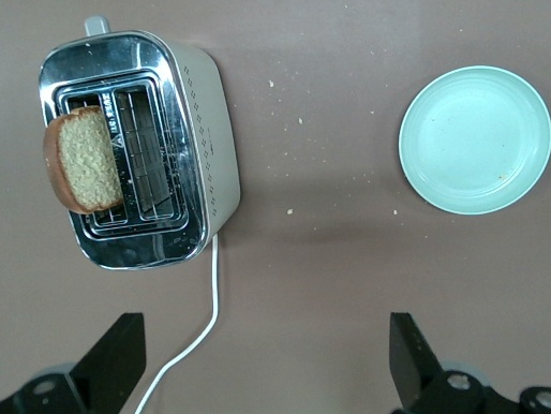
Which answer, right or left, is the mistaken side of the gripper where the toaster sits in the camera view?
right
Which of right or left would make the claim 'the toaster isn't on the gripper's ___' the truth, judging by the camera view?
right
